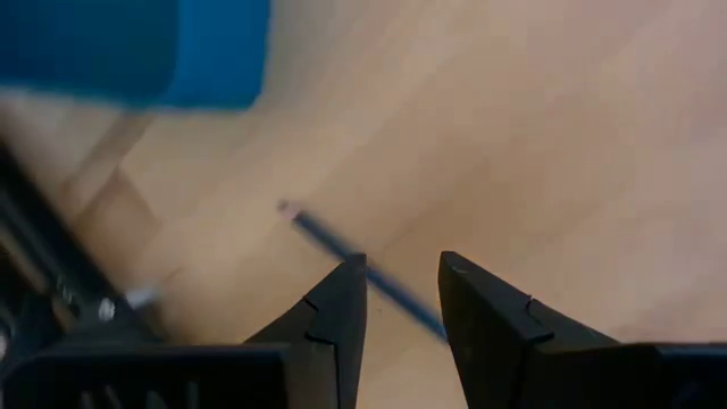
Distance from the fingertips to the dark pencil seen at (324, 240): 9.1 centimetres.
